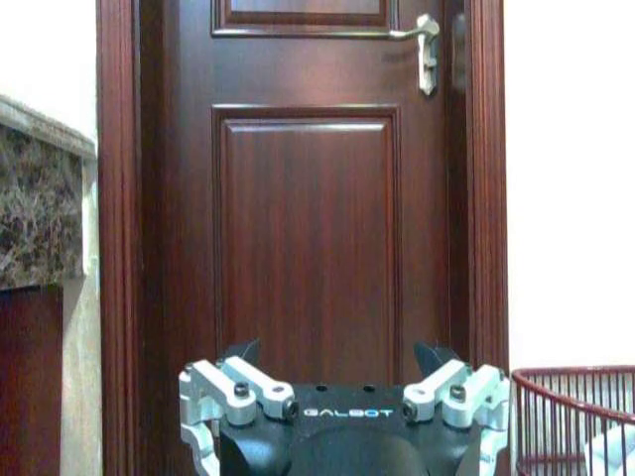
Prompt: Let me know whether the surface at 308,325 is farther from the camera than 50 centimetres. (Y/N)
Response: Y

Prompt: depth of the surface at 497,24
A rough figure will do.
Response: About 69 centimetres from the camera.

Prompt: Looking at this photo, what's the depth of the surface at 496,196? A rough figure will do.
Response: Close to 68 centimetres.

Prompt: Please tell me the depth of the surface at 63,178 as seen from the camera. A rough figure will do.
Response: It's roughly 58 centimetres from the lens.

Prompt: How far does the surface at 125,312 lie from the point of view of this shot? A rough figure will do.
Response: Depth: 63 centimetres.

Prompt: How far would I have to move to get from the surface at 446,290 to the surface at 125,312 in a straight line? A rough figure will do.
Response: My estimate is 71 centimetres.

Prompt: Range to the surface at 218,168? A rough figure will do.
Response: Its depth is about 77 centimetres.

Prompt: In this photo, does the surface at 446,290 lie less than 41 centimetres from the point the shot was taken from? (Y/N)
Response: N

